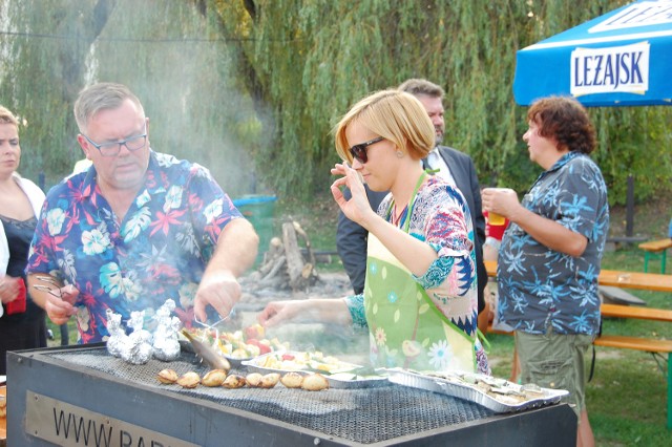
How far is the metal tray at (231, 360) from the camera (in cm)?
248.8
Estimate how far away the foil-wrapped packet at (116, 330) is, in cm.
242.2
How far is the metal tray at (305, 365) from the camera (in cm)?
204.1
